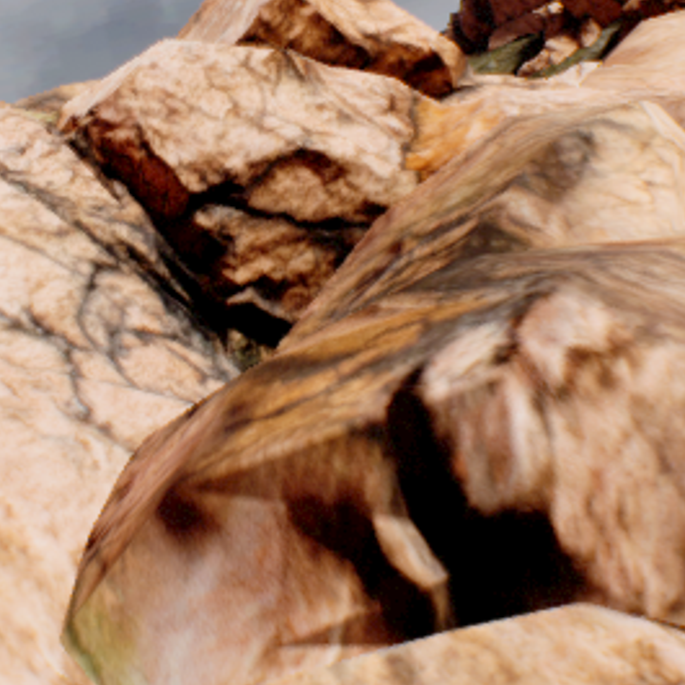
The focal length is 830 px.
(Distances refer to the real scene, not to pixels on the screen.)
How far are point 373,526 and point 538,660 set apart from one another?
1423 mm

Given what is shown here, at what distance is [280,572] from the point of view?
25.2 ft

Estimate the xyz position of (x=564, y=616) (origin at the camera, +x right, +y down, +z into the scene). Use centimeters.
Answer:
(155, 195, 739)

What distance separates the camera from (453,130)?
1944 cm

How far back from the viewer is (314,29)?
22311 mm

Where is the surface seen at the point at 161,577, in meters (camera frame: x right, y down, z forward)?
(-1.71, 2.09, 7.97)

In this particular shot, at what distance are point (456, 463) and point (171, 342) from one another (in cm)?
1090

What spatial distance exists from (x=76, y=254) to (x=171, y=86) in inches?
192

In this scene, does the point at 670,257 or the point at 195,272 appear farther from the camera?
the point at 195,272

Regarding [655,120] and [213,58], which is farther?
[213,58]

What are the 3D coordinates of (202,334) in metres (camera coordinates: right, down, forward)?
(-3.11, -0.20, 18.31)

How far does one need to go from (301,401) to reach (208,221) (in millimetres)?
10668

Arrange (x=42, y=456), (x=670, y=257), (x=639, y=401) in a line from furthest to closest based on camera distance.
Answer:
(x=42, y=456) > (x=670, y=257) > (x=639, y=401)

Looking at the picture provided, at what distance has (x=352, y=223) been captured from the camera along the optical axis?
18336mm

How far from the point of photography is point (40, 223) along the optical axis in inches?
664

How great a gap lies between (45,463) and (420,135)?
12.7 m

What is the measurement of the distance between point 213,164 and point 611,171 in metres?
8.68

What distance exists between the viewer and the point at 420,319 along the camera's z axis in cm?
868

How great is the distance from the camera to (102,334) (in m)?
15.8

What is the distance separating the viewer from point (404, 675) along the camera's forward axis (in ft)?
22.5

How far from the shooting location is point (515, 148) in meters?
13.7

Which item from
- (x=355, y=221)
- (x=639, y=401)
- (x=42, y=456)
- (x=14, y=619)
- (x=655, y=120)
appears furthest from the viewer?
(x=355, y=221)

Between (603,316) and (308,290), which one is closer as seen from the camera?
(603,316)
